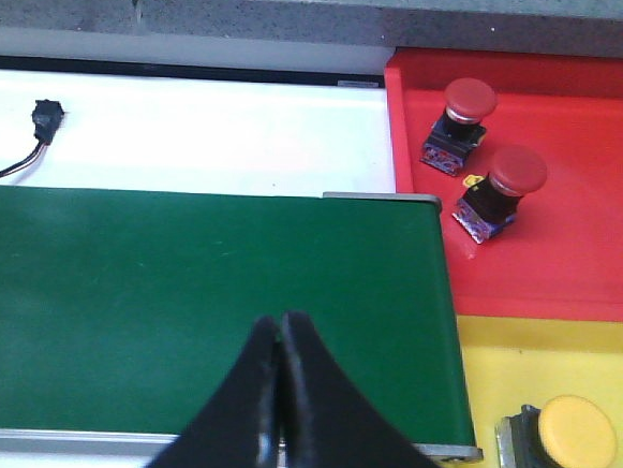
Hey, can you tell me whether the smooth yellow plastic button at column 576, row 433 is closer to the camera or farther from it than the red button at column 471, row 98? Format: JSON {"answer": "closer"}
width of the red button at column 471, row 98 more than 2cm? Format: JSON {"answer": true}
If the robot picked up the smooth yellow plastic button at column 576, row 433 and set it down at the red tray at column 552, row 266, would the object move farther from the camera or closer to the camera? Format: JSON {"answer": "farther"}
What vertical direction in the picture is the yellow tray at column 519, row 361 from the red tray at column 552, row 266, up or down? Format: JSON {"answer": "down"}
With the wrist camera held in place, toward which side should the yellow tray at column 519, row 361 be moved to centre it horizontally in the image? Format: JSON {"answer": "left"}
